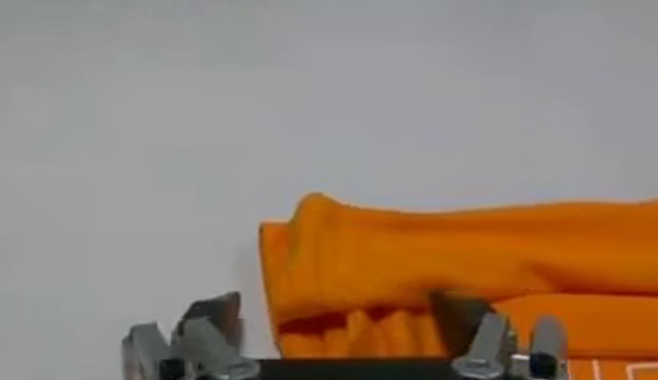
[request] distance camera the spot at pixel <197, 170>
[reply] It's 0.317 m away.
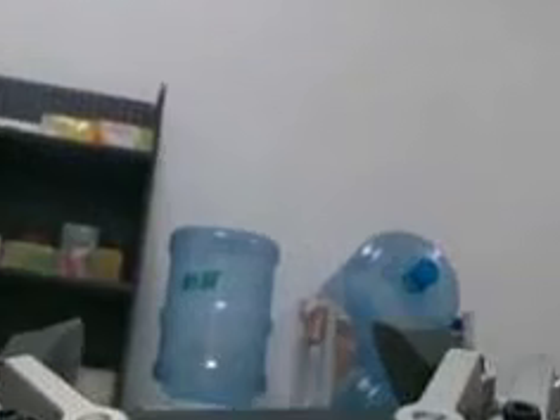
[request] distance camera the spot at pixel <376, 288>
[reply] It's 1.782 m away.
